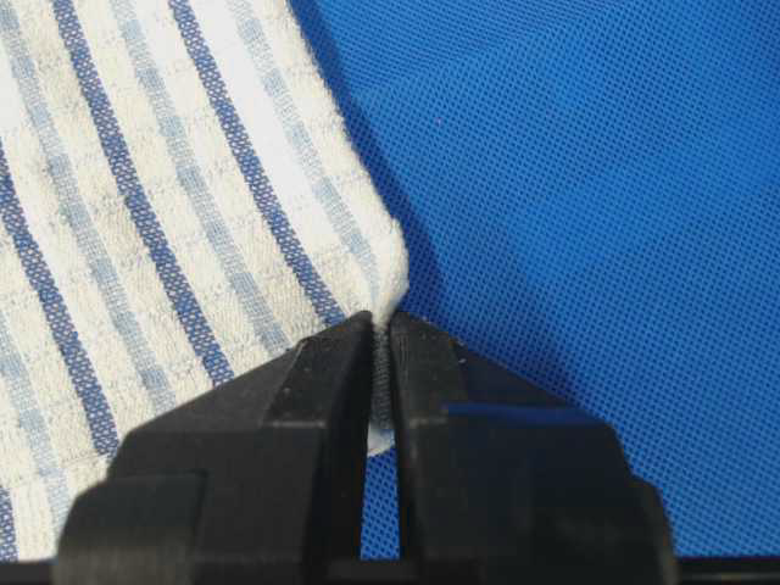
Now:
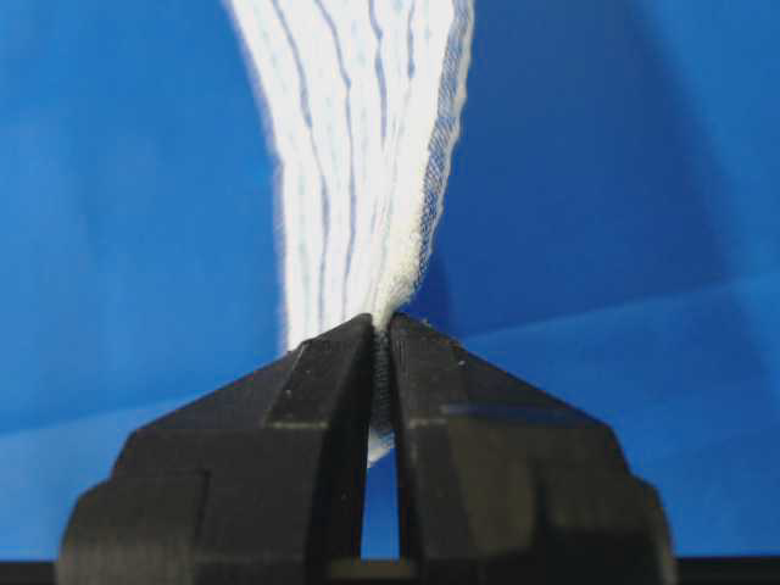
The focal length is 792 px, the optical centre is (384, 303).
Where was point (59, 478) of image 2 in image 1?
out of view
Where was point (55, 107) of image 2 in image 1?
out of view
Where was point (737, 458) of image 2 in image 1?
[713, 255]
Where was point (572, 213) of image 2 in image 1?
out of view
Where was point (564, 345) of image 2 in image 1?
[448, 118]
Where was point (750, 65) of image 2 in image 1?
out of view
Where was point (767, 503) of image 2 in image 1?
[759, 315]
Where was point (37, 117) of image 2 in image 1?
out of view
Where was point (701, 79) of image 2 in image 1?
out of view
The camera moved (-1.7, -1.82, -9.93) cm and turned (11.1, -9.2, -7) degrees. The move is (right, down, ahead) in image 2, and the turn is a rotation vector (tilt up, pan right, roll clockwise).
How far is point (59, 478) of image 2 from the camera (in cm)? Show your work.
Same point in image 1: out of view, so can't triangulate
Depth ≈ 29.2 cm
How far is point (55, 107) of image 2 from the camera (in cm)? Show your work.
Same point in image 1: out of view, so can't triangulate
Depth ≈ 35.9 cm
